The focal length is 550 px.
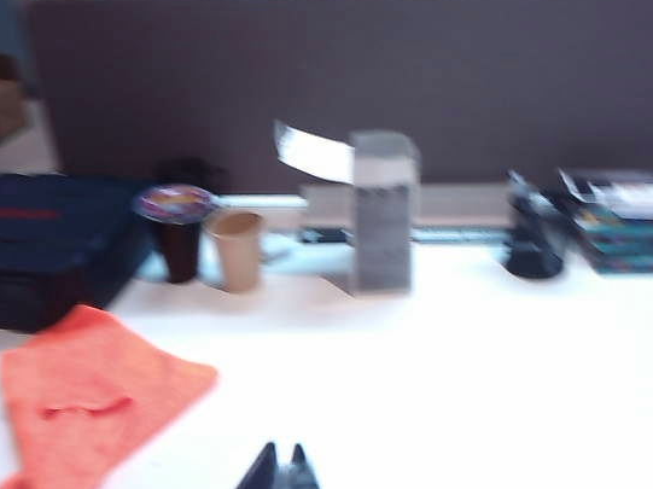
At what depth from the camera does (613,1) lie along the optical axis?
0.745 meters

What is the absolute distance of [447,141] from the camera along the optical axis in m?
0.866

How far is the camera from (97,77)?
84.5cm

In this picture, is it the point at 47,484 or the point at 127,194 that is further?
the point at 127,194

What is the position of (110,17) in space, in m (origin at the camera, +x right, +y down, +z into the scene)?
(-0.311, -0.327, 0.799)

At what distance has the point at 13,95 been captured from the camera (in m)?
3.980

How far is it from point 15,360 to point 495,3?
749mm

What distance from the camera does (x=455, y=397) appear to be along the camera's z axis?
0.547 m

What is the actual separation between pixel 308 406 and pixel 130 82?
57.9 centimetres

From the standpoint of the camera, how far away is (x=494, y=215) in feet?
2.914

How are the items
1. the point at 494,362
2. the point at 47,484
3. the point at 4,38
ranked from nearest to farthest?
the point at 47,484 < the point at 494,362 < the point at 4,38

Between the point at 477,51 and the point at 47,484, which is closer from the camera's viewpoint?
the point at 47,484

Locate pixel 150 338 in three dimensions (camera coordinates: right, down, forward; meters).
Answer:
(-0.207, 0.111, 0.649)

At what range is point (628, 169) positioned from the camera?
876mm

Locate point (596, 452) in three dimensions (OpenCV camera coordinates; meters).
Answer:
(0.240, 0.184, 0.485)

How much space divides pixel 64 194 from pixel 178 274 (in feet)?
0.708

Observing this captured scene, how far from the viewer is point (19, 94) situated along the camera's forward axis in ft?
13.259

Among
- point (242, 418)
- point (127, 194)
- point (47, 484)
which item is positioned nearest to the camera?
point (47, 484)

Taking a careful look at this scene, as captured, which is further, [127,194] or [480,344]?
[127,194]

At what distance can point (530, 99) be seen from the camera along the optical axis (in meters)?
0.822

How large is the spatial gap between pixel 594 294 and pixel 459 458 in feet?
1.071

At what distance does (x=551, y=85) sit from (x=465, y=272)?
0.315 metres

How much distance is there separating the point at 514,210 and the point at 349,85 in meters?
0.311
